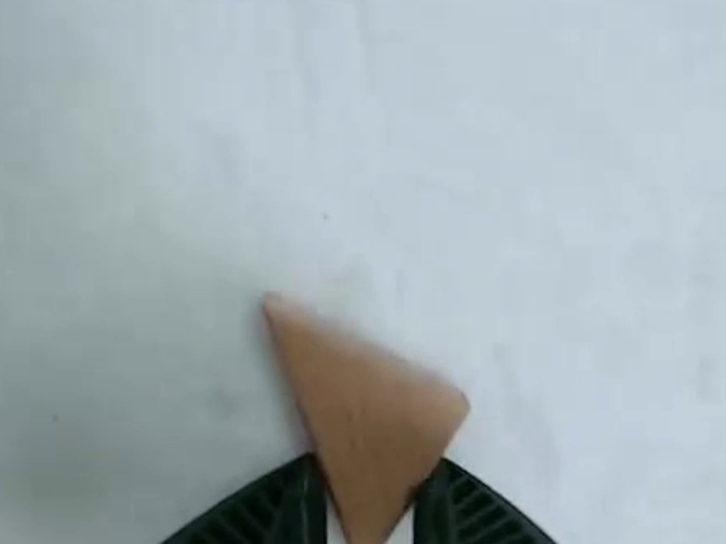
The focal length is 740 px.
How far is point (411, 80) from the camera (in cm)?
9.9
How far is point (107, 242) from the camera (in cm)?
10.8
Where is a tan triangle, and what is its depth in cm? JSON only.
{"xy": [368, 409], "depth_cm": 11.5}
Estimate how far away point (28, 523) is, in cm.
12.4
